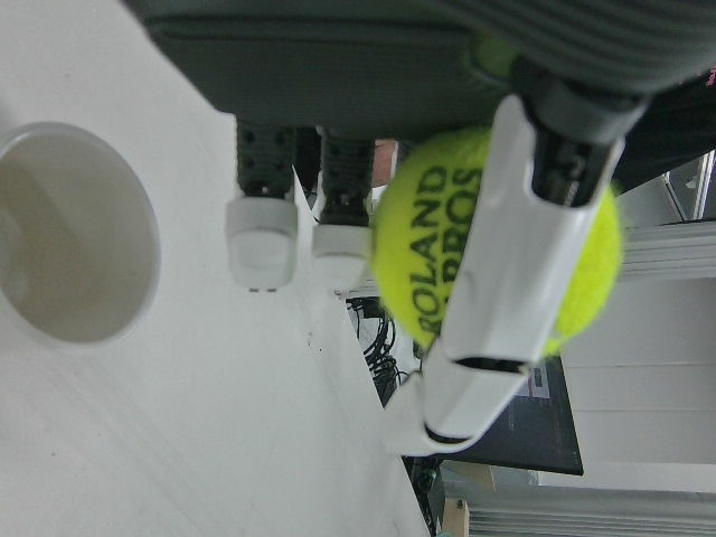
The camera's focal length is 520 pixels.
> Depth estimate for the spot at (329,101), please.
9.2 centimetres.
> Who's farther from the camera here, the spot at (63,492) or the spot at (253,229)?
The spot at (63,492).
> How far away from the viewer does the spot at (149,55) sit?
39.7 centimetres.
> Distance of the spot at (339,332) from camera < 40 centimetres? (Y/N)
N.
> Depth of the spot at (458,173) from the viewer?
10.5 centimetres.
